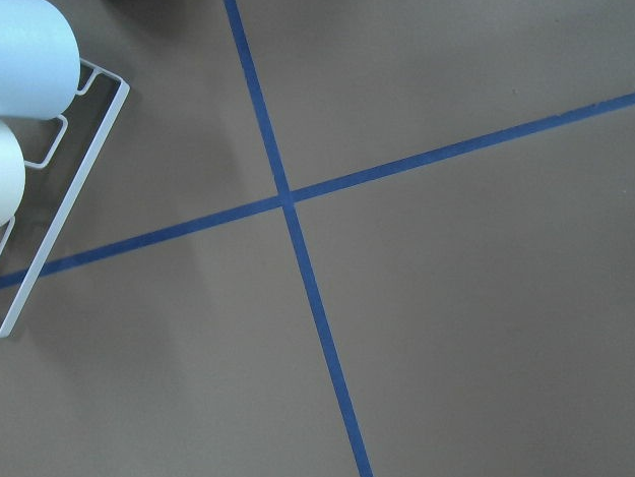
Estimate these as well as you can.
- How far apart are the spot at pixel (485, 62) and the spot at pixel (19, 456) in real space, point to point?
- 484 mm
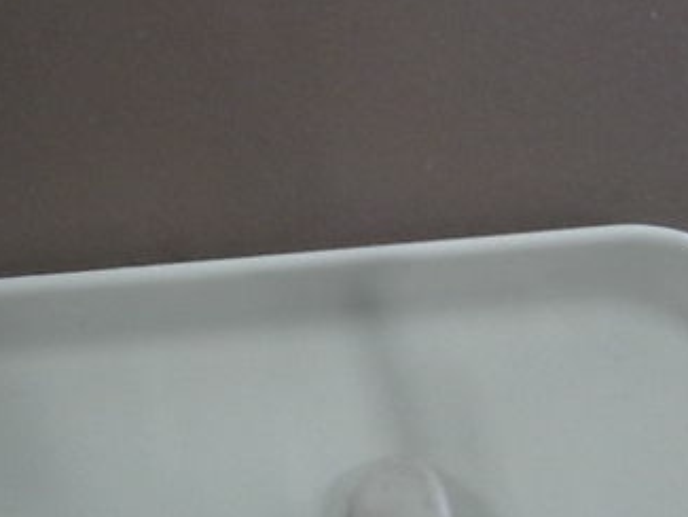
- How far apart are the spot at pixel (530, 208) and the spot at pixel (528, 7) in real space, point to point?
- 40 mm
